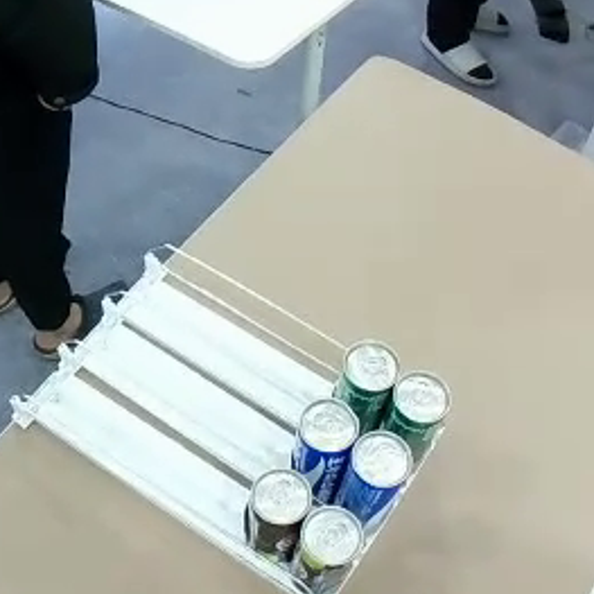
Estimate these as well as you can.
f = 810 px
Q: Quick one: is the dark can @ (281, 495) under 2 centimetres wide?
(1) No (2) Yes
A: (1)
Q: Measure the straight-line distance from the dark can @ (281, 495) to the blue can @ (380, 466).
(1) 12.8 centimetres (2) 8.7 centimetres
A: (2)
Q: What is the depth value of the dark can @ (281, 495)?
(1) 141.8 centimetres (2) 67.3 centimetres
A: (2)
